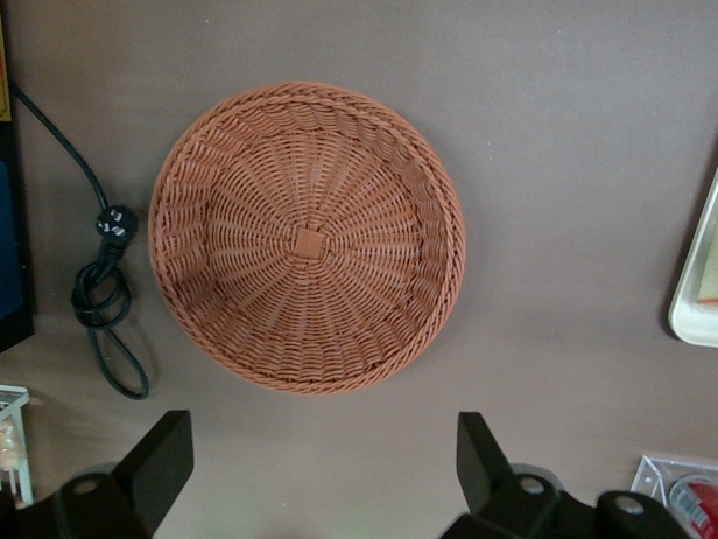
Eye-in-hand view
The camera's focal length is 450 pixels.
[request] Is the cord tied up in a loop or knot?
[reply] Yes, part of the cord is looped into a bundle.
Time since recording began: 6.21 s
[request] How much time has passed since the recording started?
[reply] 6.21 s
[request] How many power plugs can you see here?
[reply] Just one
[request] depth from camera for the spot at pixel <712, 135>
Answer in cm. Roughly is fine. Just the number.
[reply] 41
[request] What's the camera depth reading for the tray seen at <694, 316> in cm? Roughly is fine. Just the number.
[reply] 46
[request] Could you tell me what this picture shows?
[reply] A round woven basket sits empty on a plain grey surface, with a bundled black power cord beside it, parts of other items at the edges, and dark gripper jaws at the bottom.
